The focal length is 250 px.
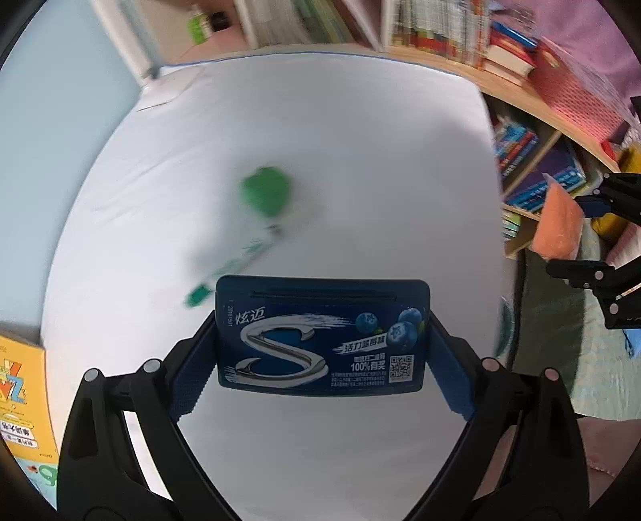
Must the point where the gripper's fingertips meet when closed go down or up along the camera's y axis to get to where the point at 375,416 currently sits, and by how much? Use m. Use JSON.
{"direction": "down", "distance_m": 0.096}

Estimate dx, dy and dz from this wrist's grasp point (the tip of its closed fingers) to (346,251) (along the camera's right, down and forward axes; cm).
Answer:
(2.0, -3.4, 7.4)

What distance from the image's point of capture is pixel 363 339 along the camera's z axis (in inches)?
3.58

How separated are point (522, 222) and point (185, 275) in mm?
1156

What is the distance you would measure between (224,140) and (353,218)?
0.18m

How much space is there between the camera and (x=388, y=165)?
9.06 inches

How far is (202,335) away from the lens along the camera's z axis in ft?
0.28

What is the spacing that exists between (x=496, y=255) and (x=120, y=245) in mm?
415

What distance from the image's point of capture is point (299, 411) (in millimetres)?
165

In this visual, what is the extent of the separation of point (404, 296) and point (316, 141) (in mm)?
207

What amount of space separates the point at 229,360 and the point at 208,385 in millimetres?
127

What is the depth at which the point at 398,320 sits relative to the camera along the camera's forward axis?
0.09 m

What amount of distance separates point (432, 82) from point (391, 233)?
27.0 centimetres

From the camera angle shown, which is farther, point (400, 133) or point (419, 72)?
point (419, 72)

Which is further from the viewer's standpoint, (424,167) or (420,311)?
(424,167)

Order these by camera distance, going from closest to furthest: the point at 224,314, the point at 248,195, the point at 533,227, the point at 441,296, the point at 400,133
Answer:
the point at 224,314
the point at 441,296
the point at 248,195
the point at 400,133
the point at 533,227

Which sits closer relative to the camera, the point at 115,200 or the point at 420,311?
the point at 420,311

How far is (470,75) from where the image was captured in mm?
311

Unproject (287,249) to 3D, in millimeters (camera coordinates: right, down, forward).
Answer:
(-30, -1, 208)

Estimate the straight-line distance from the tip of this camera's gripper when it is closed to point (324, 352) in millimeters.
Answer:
41

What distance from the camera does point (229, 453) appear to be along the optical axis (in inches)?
6.00

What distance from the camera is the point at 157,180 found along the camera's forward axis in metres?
0.25

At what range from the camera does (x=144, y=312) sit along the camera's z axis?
19.8cm

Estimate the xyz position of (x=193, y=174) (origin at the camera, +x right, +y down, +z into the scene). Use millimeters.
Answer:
(-148, -87, 247)

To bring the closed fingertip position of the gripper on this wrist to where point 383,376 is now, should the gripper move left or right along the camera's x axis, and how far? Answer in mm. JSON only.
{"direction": "right", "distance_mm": 25}

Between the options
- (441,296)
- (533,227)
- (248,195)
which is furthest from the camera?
(533,227)

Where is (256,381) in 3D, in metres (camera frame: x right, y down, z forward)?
(-0.027, 0.054, 0.088)
